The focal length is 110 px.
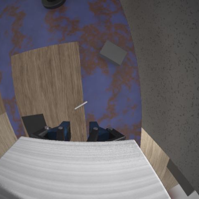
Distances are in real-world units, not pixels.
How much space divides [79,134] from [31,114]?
0.196 m

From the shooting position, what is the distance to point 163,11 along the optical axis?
0.358 metres

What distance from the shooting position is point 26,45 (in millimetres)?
273

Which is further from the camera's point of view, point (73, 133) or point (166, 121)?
point (166, 121)

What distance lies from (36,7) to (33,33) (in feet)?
0.398

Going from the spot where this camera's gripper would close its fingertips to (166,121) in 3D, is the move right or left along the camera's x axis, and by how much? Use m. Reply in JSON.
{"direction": "right", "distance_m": 0.487}

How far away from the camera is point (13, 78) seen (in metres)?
0.290

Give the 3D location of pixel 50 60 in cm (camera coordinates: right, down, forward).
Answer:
(-15.7, -12.7, 29.8)

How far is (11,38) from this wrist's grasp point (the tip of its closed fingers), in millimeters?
425

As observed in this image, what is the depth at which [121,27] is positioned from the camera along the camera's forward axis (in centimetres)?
30.2

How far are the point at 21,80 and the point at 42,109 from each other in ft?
0.433

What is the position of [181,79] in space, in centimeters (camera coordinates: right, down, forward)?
(43.0, -10.1, 43.0)

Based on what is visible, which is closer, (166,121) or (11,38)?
(11,38)

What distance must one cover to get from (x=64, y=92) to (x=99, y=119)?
15.5cm

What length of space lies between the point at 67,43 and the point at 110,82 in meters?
0.188

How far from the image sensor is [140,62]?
32.81 inches

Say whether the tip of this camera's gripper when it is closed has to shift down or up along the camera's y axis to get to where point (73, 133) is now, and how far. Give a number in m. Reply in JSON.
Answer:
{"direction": "down", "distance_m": 0.089}

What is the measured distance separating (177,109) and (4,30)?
93.3cm

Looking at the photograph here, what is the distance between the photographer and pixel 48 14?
0.256 meters

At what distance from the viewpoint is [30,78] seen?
11.90 inches

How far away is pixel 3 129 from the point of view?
47.21 inches

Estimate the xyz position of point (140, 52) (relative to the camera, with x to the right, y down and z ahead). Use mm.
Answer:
(348, -386, 772)

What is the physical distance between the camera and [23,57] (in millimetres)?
280
